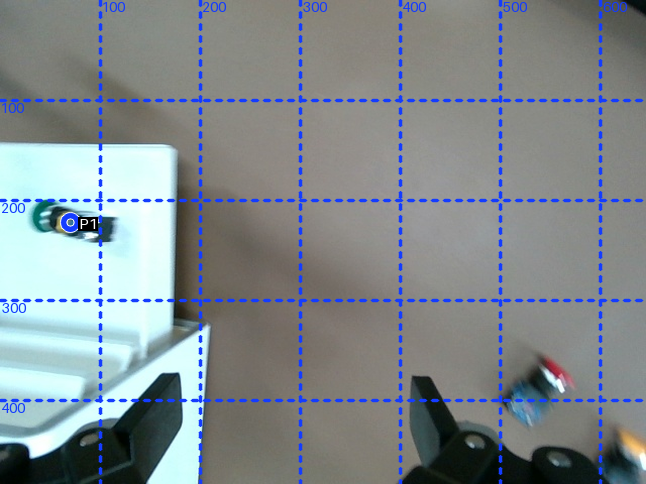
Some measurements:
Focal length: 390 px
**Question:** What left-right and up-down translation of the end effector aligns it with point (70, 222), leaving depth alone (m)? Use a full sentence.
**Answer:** Relative to where the gripper currently aims, point (70, 222) lies 0.266 m left and 0.052 m up.

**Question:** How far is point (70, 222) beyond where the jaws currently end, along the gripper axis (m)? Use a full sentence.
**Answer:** Projected onto the approach axis, the distance from the fingertips to point (70, 222) comes to 0.270 m.

